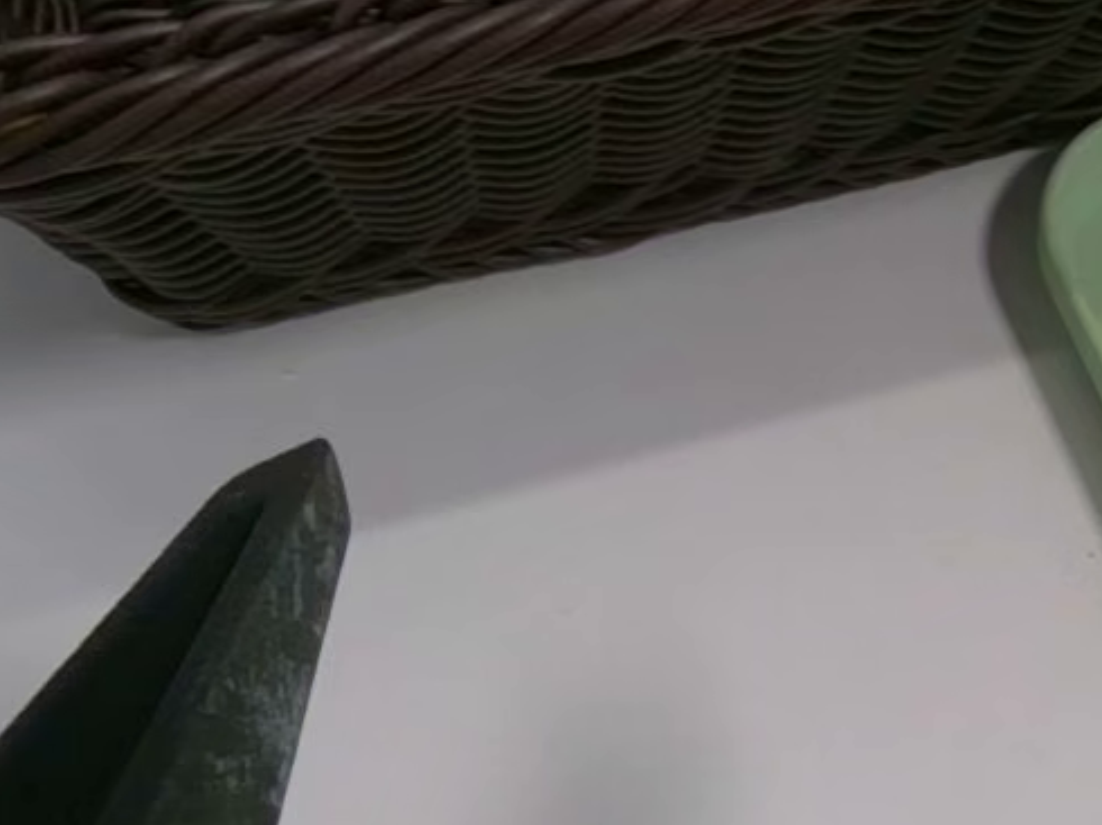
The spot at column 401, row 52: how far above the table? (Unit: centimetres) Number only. 9.9
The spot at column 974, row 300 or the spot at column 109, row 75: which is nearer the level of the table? spot at column 974, row 300
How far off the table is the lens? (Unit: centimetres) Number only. 24.0
